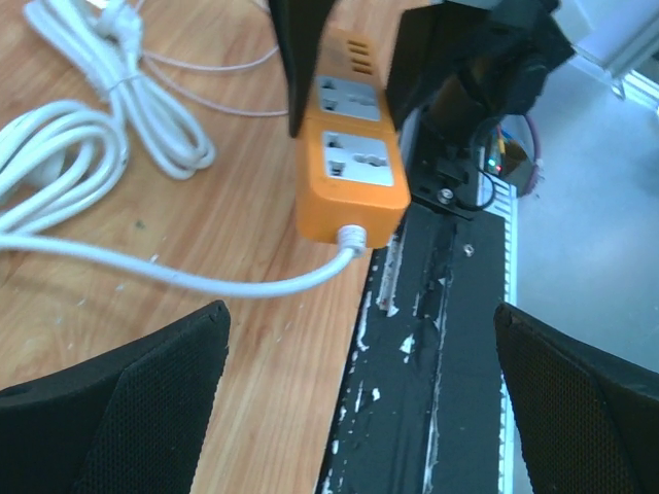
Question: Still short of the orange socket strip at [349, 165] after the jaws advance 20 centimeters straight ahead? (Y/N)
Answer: N

